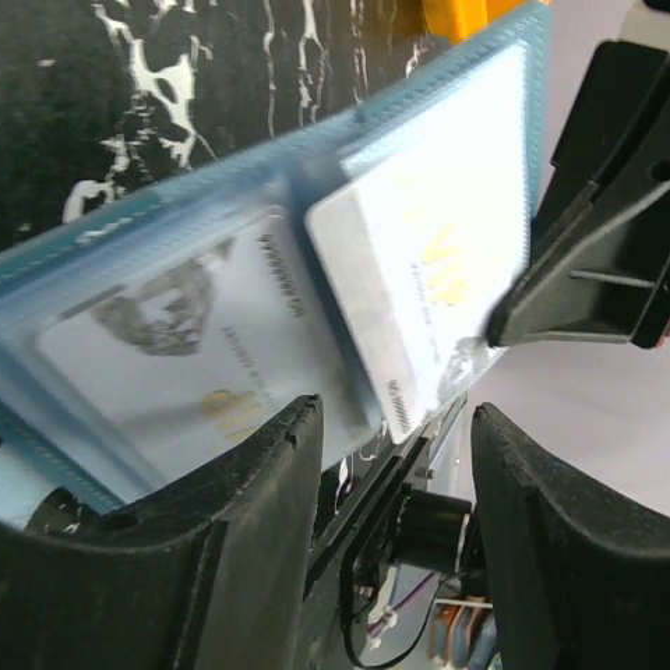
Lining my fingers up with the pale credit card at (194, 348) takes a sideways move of 1.7 in to the left.
